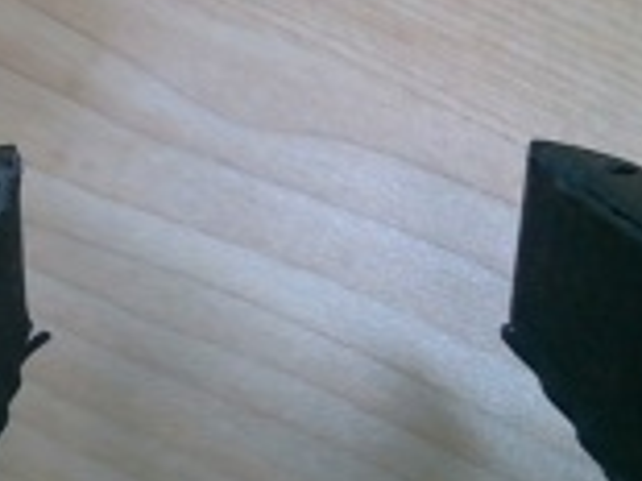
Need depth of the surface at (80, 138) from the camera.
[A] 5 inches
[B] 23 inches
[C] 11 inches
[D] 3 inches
A
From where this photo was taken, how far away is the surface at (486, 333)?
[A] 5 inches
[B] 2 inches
A
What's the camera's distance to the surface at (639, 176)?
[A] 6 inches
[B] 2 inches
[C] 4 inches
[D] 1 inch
C
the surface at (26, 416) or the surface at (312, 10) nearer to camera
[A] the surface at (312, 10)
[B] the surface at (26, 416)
B
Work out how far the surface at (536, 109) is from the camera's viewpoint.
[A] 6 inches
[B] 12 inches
A
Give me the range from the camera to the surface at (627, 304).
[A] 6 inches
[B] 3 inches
B
